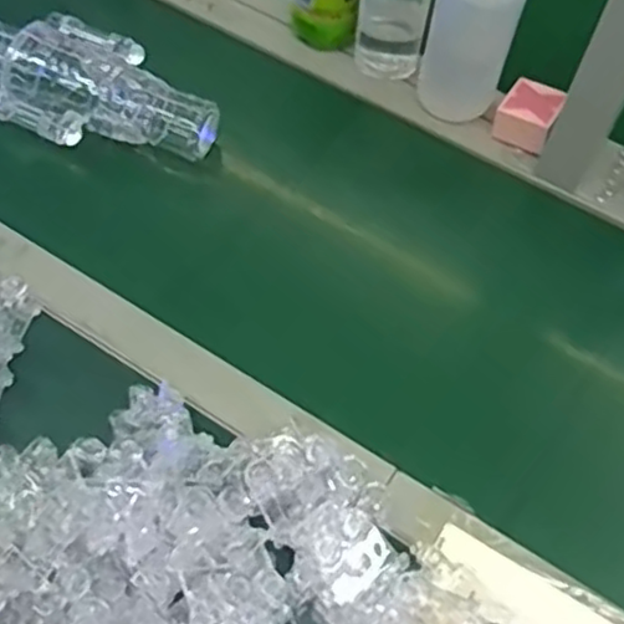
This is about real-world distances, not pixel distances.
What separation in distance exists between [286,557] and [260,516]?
3.1 centimetres

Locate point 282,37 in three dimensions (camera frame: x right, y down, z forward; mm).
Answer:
(-29, -275, 773)

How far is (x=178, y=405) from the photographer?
0.54 metres

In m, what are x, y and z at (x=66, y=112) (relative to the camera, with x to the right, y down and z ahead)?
(-0.207, -0.169, 0.656)

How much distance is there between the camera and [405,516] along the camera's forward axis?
528mm

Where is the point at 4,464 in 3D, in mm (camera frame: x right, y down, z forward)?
(-198, 97, 508)

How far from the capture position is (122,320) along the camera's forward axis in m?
0.63

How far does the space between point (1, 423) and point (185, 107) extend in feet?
0.96

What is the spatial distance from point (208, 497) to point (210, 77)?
0.50 metres

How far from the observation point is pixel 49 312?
0.58 meters

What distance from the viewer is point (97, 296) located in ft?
2.08

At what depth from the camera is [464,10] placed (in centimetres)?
62.2

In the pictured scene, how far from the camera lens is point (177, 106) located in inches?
26.24

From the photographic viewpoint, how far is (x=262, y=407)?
24.64 inches

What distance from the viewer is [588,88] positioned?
59.8cm

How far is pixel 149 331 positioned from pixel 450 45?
348 mm

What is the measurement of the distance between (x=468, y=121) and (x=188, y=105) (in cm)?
25.6
